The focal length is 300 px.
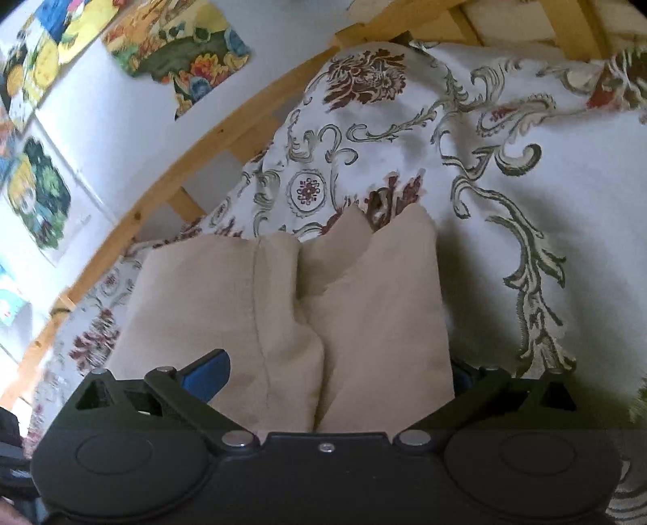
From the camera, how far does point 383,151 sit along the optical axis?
28.1 centimetres

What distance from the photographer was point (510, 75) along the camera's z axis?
0.19m

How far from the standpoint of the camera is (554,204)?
9.5 cm

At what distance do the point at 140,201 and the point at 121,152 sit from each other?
0.16 meters

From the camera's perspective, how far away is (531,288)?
0.355ft

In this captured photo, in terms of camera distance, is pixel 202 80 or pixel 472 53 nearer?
pixel 472 53

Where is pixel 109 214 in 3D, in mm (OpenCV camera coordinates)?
(-585, -175, 646)

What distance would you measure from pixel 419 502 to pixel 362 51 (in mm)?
558

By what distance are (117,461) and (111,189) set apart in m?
0.82

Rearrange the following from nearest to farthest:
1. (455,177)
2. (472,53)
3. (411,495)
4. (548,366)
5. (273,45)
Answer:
(411,495), (548,366), (455,177), (472,53), (273,45)

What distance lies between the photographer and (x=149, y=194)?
596mm

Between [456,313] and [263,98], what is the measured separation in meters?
0.61

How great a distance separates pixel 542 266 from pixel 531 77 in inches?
7.67

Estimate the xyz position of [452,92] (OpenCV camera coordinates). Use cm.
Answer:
(13.7, -20.4, 26.3)

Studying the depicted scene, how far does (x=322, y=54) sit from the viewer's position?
0.53 metres

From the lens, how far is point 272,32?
1.713ft

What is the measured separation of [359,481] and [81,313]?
75.6 cm

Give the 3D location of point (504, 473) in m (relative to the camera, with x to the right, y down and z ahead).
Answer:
(0.034, 0.037, 0.042)

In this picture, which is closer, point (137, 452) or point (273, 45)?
point (137, 452)

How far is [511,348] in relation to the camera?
0.363ft

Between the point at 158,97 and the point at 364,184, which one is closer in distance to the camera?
the point at 364,184

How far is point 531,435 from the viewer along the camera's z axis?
5.0 centimetres

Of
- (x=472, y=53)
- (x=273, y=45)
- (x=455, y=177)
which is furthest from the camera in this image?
(x=273, y=45)
